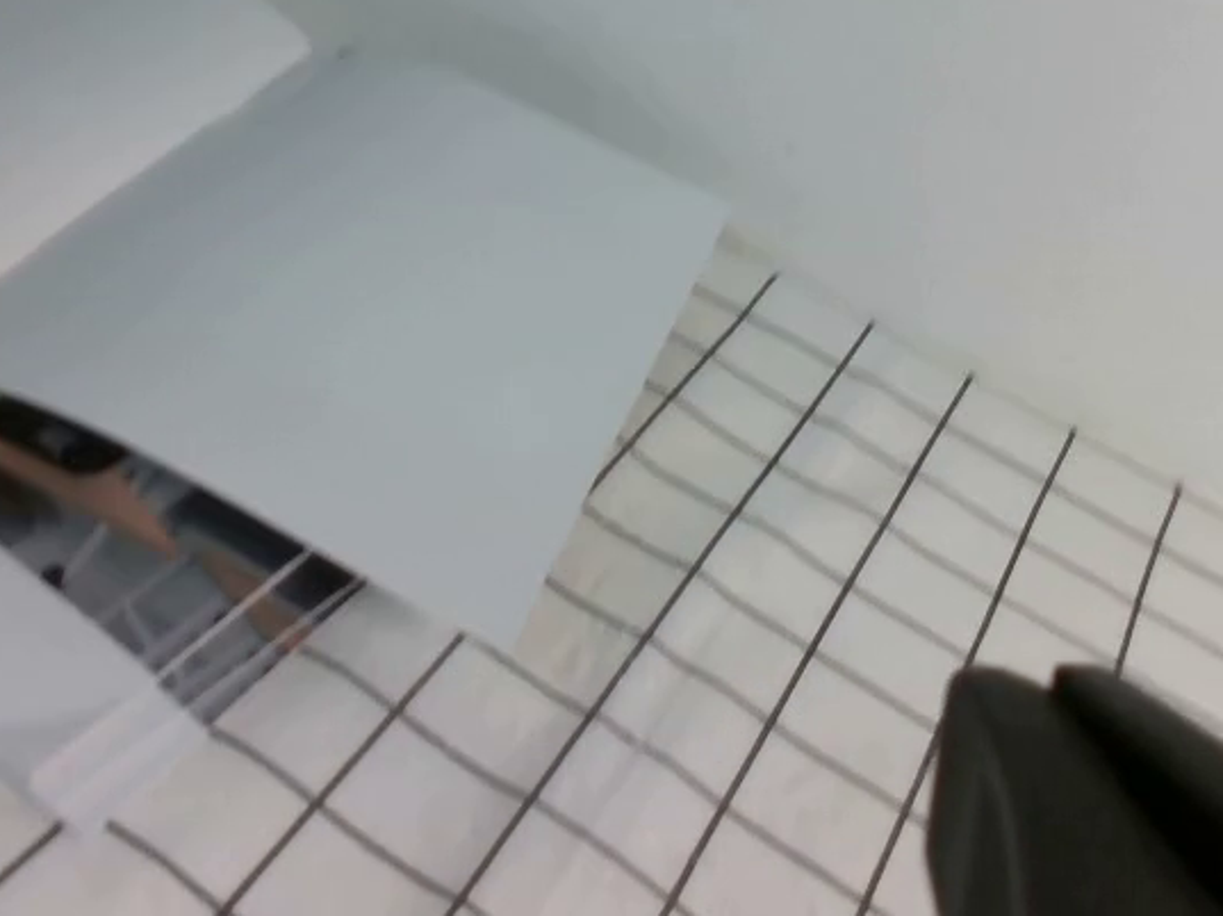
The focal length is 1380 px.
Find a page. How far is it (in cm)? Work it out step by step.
Position in the image: (381, 311)
Edge pixels: (125, 188), (617, 427)
Size in pixels = sqrt((617 - 125)^2 + (427 - 188)^2) = 547 px
Actual size ≈ 20.6 cm
Distance from the camera = focal length * actual size / size in pixels = 1380 * 20.6 / 547 = 52.0 cm
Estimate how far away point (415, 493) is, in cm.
44.7
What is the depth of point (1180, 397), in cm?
59.4
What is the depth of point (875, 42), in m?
0.574
